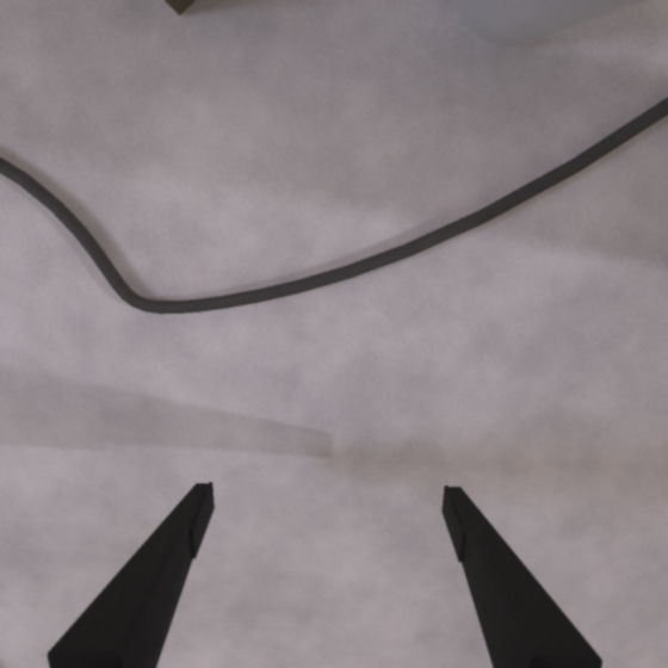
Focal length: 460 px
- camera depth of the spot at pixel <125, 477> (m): 0.215
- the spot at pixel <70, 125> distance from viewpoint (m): 0.168
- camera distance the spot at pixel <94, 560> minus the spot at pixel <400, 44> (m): 0.073
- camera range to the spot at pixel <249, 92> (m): 0.163
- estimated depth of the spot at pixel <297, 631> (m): 0.243
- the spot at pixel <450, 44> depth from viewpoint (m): 0.157
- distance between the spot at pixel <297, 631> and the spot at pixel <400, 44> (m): 0.272
